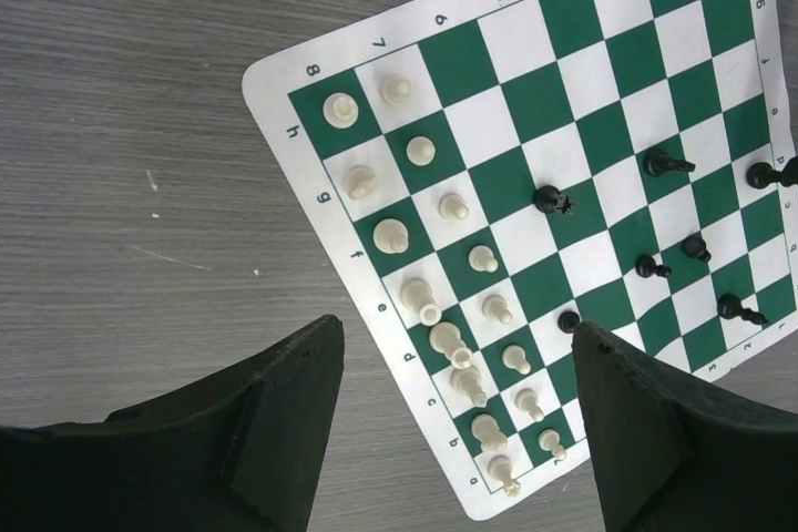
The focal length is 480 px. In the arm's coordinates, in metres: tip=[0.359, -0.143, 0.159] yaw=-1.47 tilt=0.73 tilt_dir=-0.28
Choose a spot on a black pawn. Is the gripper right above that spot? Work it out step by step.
Black pawn: pixel (662, 163)
Spot straight below the gripper: (384, 254)
Error right in the picture ≈ 0.179 m
Error up in the picture ≈ 0.051 m
Picture right, in the arm's axes = (cos(yaw), sin(yaw)) = (cos(-1.47), sin(-1.47)) = (0.101, -0.995)
Picture up, in the arm's axes = (-sin(yaw), cos(yaw)) = (0.995, 0.101)
Move = error right × picture right + error up × picture up = 0.179 × (0.101, -0.995) + 0.051 × (0.995, 0.101) = (0.069, -0.173) m
Target = tip + move = (0.359, -0.143) + (0.069, -0.173) = (0.428, -0.316) m
Length of the move = √(0.069² + (-0.173)²) = 0.186 m
Lined up (within 0.02 m)? 0.186 ≥ 0.02, so no
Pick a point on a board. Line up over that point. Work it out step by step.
Board: pixel (563, 83)
Spot straight below the gripper: (384, 254)
Error right in the picture ≈ 0.110 m
Error up in the picture ≈ 0.098 m
Picture right, in the arm's axes = (cos(yaw), sin(yaw)) = (cos(-1.47), sin(-1.47)) = (0.101, -0.995)
Picture up, in the arm's axes = (-sin(yaw), cos(yaw)) = (0.995, 0.101)
Move = error right × picture right + error up × picture up = 0.110 × (0.101, -0.995) + 0.098 × (0.995, 0.101) = (0.109, -0.100) m
Target = tip + move = (0.359, -0.143) + (0.109, -0.100) = (0.468, -0.243) m
Length of the move = √(0.109² + (-0.100)²) = 0.148 m
Lined up before the move (within 0.02 m)? 0.148 ≥ 0.02, so no
